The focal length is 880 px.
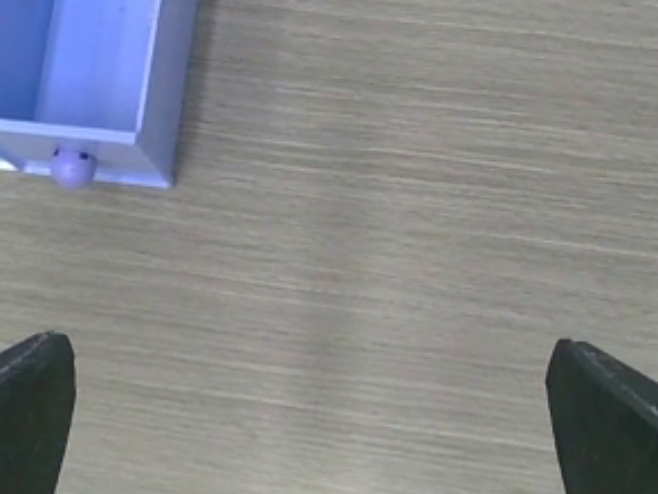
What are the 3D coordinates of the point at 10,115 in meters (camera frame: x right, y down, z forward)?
(-0.140, -0.058, 0.384)

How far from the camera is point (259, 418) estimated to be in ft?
1.273

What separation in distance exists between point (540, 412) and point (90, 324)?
204 mm

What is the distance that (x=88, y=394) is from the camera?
394 mm

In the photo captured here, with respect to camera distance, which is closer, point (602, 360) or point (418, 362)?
point (602, 360)

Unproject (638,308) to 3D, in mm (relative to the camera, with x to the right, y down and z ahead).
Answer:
(136, 27, 386)

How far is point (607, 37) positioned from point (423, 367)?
17.5cm

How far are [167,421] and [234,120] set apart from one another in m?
0.141

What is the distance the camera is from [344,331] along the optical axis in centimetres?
39.2

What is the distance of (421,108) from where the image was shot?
0.407m

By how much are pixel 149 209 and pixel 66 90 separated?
0.232ft

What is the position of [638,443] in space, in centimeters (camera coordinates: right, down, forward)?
(3.8, 2.4, 10.7)

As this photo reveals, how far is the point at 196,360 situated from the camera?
39.4cm

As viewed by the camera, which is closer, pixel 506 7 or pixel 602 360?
pixel 602 360

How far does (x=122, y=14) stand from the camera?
16.56 inches

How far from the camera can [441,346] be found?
0.388 m

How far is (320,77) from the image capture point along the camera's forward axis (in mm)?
413

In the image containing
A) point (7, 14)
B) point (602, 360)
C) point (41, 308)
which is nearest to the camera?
point (602, 360)

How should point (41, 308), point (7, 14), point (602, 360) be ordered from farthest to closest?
point (41, 308)
point (7, 14)
point (602, 360)

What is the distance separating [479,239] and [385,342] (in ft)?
0.206

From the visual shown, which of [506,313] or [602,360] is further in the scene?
[506,313]

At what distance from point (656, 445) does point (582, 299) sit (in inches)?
11.66

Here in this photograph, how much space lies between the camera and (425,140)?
0.405m
